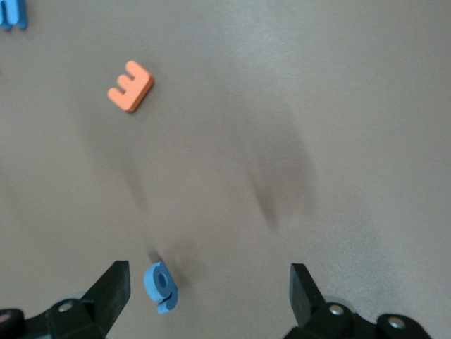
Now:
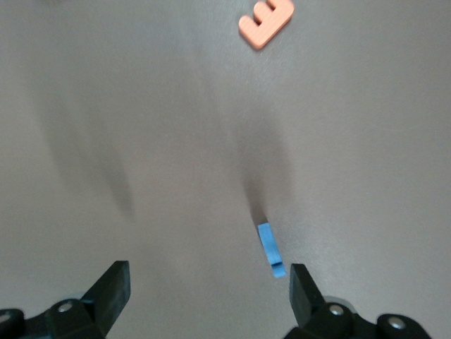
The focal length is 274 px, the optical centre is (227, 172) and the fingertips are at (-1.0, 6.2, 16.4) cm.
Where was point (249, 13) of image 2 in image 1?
[115, 85]
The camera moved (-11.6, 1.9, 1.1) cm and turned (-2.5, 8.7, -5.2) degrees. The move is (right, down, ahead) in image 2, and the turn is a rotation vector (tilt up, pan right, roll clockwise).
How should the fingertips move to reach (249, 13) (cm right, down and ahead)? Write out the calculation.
Same point in image 1: (115, 85)
Lens distortion: small
Corrected for the turn = (115, 85) rotated by (2.5, -8.7, 5.2) degrees = (71, 51)
Disparity in x = 71 − 249 = -178 px
Pixels from centre = 71 − 227 = -156 px
Depth = (focal length × move right − pixels from centre × move ahead) ÷ disparity = (274 × (-11.6) − (-156) × 1.1) ÷ (-178) = (-3178.4 − (-171.6)) ÷ (-178) = -3006.8 ÷ (-178) = 16.9 cm
Right of the camera = (x − centre x) × depth ÷ focal length = (249 − 227) × 16.9 ÷ 274 = 1.4 cm
Down from the camera = (y − centre y) × depth ÷ focal length = (13 − 172) × 16.9 ÷ 274 = -9.8 cm
Offset = (right, down, depth) − fingertips = (1.4, -9.8, 16.9) − (-1.0, 6.2, 16.4) = (2.4, -16.0, 0.5) cm
Between the fingers? no
